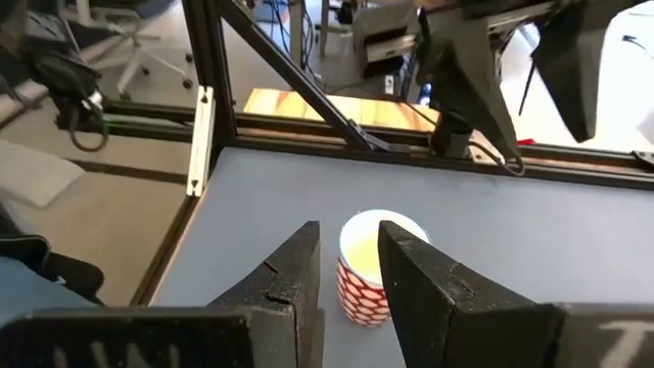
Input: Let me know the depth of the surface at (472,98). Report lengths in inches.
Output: 7.7 inches.
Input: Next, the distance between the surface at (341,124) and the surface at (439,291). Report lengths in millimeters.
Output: 426 millimeters.
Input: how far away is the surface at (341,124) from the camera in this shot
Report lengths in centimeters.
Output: 47.9 centimeters.
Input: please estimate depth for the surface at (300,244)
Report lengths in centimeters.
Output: 8.6 centimeters.
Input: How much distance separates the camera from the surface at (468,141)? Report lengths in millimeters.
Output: 489 millimeters.
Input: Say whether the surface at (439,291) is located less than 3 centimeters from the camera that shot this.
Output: No.
